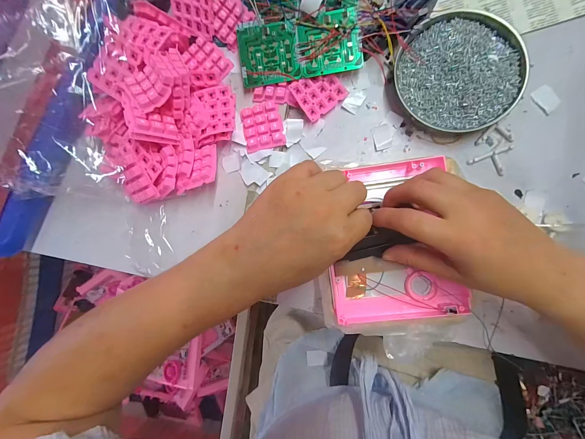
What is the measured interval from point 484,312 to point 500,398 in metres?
0.14

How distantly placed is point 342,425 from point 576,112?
1.348 feet

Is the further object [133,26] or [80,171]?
[80,171]

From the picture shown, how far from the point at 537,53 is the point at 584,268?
0.849ft

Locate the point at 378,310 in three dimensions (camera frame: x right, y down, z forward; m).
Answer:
(0.092, 0.097, 0.281)

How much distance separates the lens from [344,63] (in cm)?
31.2

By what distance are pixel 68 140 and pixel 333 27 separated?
0.36m

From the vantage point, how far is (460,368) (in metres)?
0.35

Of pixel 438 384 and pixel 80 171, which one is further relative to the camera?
pixel 80 171

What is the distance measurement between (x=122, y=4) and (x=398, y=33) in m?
0.34

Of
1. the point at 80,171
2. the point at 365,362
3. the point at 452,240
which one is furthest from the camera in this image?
the point at 80,171

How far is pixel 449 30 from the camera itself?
0.30 metres

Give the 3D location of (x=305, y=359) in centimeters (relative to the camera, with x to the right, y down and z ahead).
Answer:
(1.9, 20.3, 38.3)

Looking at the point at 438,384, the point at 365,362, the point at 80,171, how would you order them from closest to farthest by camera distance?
the point at 365,362 → the point at 438,384 → the point at 80,171

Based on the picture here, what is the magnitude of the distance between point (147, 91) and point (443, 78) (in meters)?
0.33

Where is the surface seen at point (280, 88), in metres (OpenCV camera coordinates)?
(-0.015, -0.161, 0.323)

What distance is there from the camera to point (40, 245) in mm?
380

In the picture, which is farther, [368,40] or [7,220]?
[7,220]

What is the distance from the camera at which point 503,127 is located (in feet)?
1.00

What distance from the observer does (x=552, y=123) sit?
298 mm

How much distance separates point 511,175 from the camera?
0.30 meters

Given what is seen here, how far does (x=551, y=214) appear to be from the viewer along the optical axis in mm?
293

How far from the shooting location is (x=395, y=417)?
0.779ft
